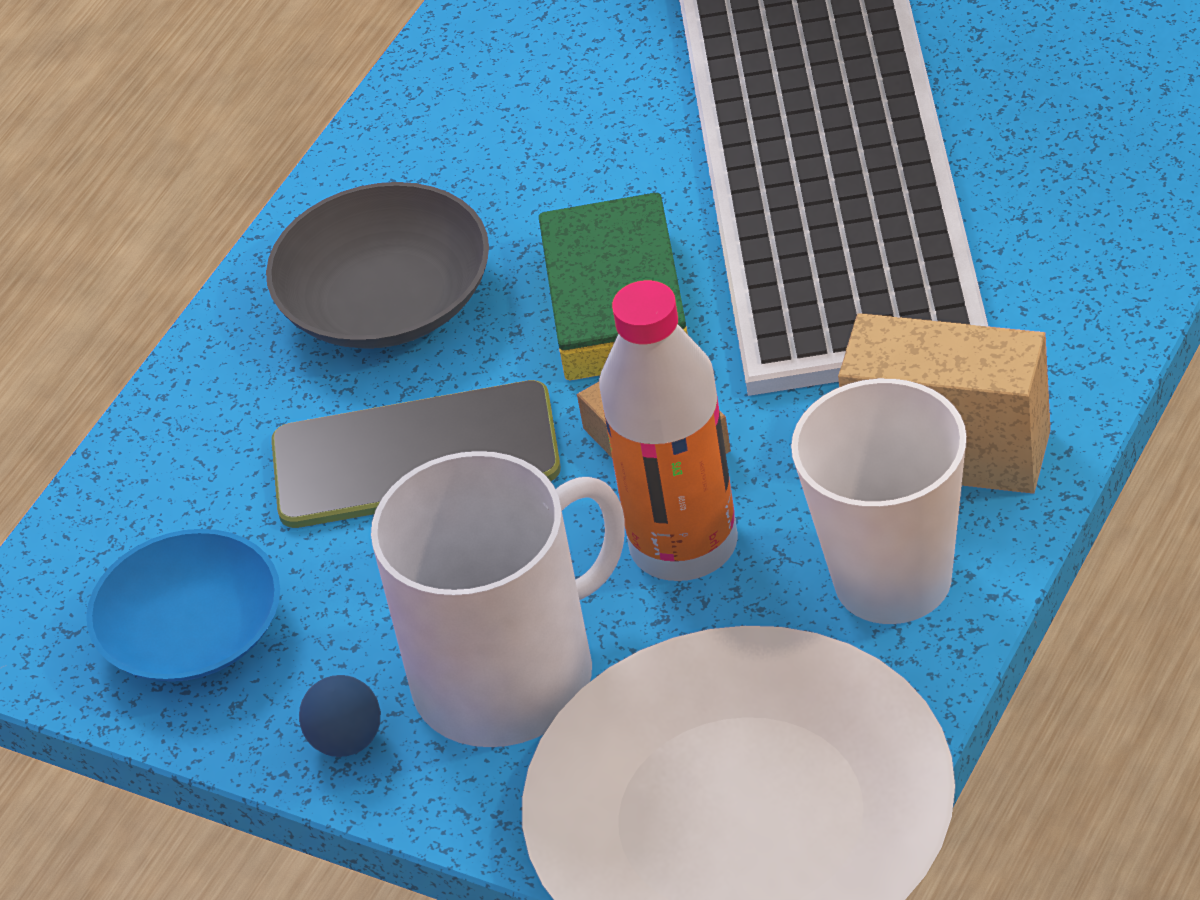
Compute the norm of the vector from the cup at column 878, row 463 to the keyboard at column 825, row 178. Report lengths in m. Leave out the unit.
Answer:
0.25
Compute the norm of the vector from the box at column 972, row 382 to the spot at column 205, row 265. Report lengths in m. Leave out the unit.
Answer:
1.53
Compute the norm of the vector from the spot at column 935, row 834 to the spot at column 746, row 327. Report lengths in m. Leave out the unit.
Answer:
0.36
Compute the norm of the vector from the spot at column 346, row 53 to the phone at column 400, row 440. Report lengths in m. Leave out the unit.
Answer:
1.54
Compute the norm of the vector from the spot at column 566, row 879 to the spot at column 732, row 675. Report lengths in m. Leave out the unit.
Answer:
0.14
From where this photo was taken, how far away is the cup at column 878, row 463 (m)? Leave out the unit.
Answer:
1.78
